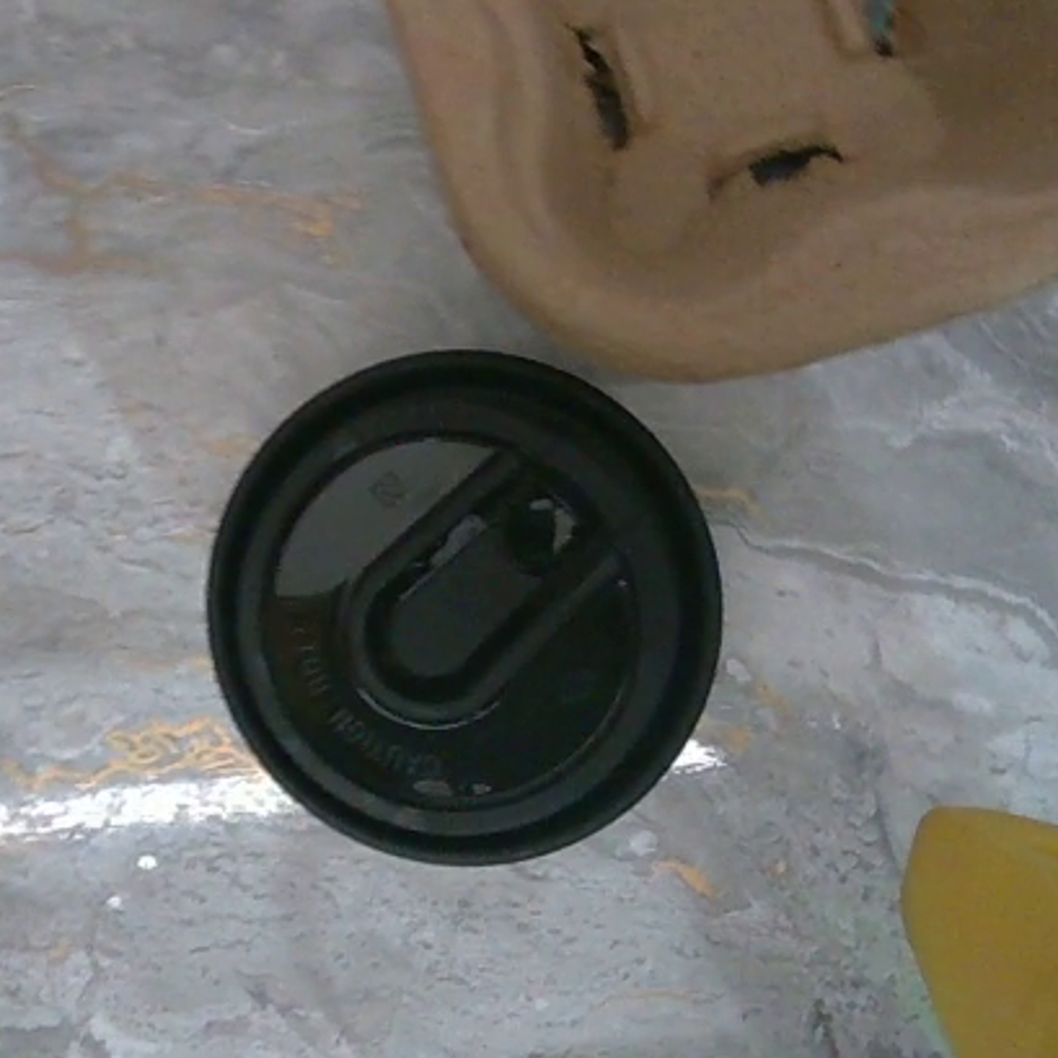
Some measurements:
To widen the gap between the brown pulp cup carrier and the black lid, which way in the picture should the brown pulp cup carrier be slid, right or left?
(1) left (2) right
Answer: (2)
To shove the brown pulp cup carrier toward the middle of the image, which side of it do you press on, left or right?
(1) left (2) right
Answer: (2)
